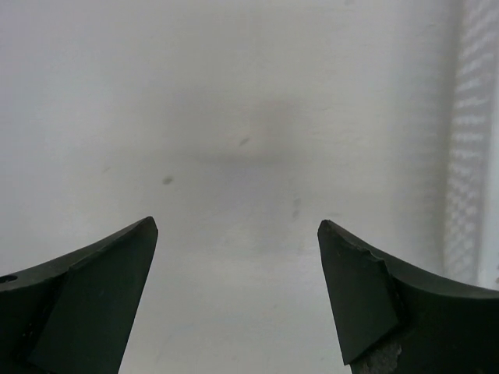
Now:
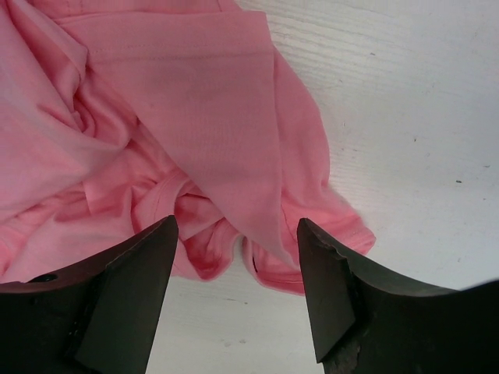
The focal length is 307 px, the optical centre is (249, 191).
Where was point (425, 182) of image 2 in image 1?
out of view
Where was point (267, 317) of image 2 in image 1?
out of view
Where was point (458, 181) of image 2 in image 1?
out of view
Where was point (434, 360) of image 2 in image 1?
on the gripper
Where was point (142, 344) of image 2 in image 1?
on the gripper
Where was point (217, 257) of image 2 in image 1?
out of view
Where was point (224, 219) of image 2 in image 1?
out of view
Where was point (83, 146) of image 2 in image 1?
out of view
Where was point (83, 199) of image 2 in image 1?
out of view
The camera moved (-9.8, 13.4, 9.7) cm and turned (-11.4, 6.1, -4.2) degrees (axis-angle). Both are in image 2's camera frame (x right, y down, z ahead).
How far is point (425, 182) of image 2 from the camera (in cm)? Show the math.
Same point in image 1: out of view, so can't triangulate
Depth by eye ~ 23.1 cm
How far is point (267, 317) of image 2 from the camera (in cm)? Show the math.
Same point in image 1: out of view, so can't triangulate
Depth by eye ~ 28.3 cm
